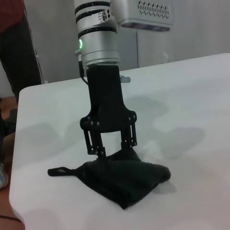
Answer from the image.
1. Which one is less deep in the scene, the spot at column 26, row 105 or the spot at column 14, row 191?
The spot at column 14, row 191.
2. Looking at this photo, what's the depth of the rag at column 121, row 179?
401 millimetres.
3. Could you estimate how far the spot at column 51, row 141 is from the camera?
519 millimetres.
